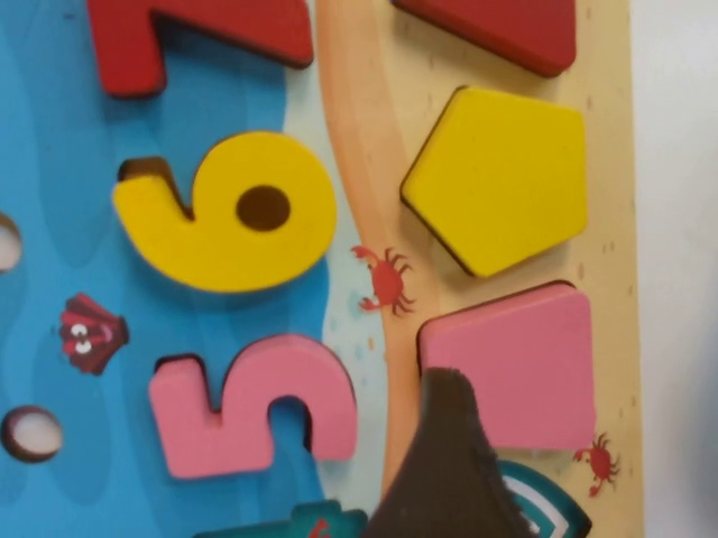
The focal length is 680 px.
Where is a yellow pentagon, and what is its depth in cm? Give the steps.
Location: (498, 178)
Edges: (461, 262), (550, 103)
Size in pixels = sqrt((550 - 461)^2 + (262 - 103)^2) = 182 px
True size: about 3.4 cm
Distance = focal length * true size / size in pixels = 680 * 3.4 / 182 = 12.7 cm
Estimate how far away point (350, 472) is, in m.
0.14
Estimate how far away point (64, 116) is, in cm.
12.6
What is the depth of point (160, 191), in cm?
12.4
